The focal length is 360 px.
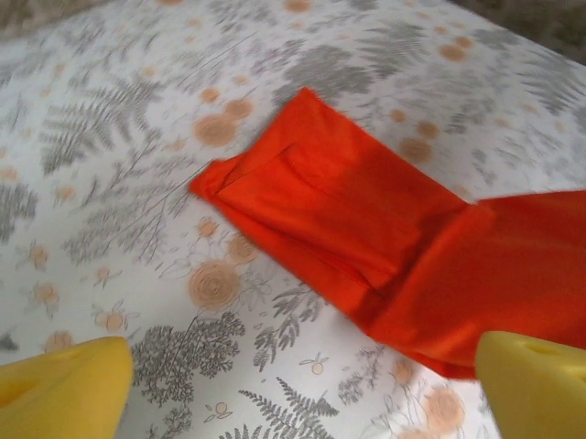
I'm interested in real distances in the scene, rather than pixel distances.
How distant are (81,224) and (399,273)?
0.895ft

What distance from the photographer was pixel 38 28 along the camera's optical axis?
17.43 inches

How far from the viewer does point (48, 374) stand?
0.07 meters

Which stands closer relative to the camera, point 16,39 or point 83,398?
point 83,398

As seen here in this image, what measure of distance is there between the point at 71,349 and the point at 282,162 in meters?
0.28

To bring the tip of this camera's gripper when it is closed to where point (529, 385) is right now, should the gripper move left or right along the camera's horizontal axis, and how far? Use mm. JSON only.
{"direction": "right", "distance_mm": 47}

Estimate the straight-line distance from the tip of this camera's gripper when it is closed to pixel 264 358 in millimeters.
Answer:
186

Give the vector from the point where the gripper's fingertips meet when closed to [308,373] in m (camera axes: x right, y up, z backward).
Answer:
(0.007, -0.079, -0.169)

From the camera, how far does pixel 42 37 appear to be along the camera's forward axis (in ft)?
1.39

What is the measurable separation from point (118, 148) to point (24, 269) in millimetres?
137

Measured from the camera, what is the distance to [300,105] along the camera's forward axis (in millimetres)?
387

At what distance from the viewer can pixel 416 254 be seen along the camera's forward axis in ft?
1.00

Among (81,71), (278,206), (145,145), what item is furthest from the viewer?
(81,71)

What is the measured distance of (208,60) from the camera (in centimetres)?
43.8

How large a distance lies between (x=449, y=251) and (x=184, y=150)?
0.27 meters

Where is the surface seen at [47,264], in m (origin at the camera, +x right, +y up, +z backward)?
(-0.199, -0.036, -0.282)

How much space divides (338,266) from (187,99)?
256mm

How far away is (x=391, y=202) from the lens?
338 mm

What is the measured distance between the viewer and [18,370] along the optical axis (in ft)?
0.24

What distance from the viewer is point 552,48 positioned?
59.1 centimetres

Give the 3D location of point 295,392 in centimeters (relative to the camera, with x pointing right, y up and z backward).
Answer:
(-0.1, -12.4, -25.5)

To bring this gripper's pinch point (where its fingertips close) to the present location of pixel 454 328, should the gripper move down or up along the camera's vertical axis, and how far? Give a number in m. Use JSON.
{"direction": "down", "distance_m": 0.039}

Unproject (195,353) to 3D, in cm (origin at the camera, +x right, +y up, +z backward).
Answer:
(-7.4, -9.8, -26.1)

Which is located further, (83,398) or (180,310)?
(180,310)

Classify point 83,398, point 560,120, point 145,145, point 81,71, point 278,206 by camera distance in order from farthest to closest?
point 560,120 > point 81,71 > point 145,145 > point 278,206 > point 83,398

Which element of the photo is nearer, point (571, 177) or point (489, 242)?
point (489, 242)

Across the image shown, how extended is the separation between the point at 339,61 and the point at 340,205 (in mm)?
240
